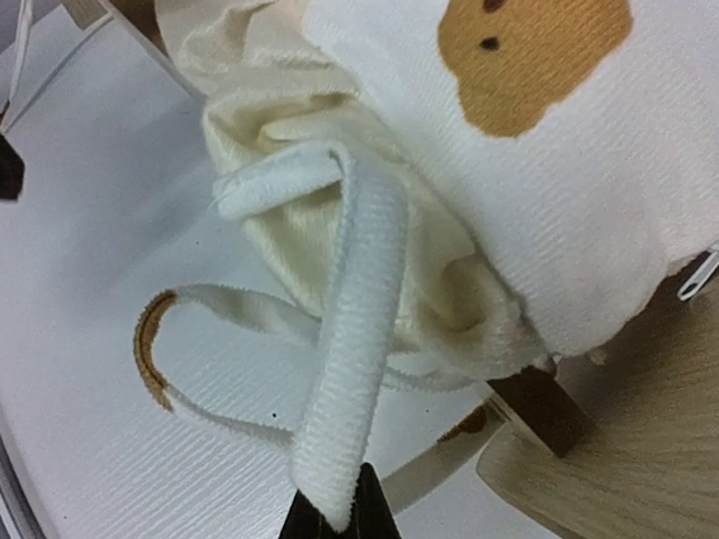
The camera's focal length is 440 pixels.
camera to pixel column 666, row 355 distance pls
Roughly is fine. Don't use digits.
three inches

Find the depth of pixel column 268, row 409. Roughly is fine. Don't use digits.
seven inches

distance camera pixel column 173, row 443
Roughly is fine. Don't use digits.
seven inches

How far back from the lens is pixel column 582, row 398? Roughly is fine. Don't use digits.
four inches

